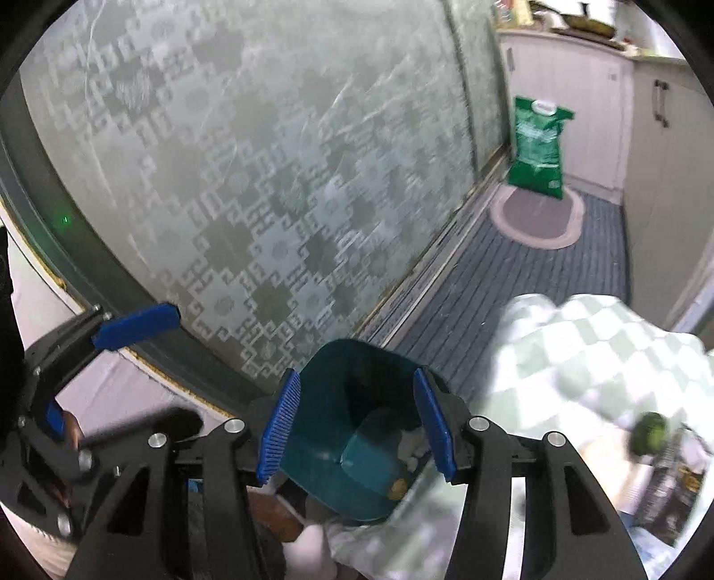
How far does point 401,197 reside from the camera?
543 mm

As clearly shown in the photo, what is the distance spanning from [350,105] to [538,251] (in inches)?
29.17

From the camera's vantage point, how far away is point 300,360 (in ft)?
1.610

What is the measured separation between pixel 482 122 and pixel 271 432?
1127 mm

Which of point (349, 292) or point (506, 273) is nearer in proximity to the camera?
point (349, 292)

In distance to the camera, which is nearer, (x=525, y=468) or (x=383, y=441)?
(x=525, y=468)

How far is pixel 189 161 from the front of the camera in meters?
0.232

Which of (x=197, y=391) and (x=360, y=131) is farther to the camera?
(x=360, y=131)

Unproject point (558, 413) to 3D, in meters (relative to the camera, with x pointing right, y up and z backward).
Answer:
(0.126, -0.070, -0.126)

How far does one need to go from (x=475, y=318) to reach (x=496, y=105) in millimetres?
970

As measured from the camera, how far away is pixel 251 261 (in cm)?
34.6

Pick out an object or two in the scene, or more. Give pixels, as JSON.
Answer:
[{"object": "patterned frosted glass door", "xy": [268, 179]}, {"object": "dark package", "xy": [670, 486]}]

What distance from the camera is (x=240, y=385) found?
394mm

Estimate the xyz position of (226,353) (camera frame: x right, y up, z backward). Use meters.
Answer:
(-0.189, -0.077, -0.365)

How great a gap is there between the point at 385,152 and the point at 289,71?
0.796 ft

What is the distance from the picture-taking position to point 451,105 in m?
0.553

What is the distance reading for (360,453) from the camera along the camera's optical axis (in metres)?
0.540

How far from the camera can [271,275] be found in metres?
0.379
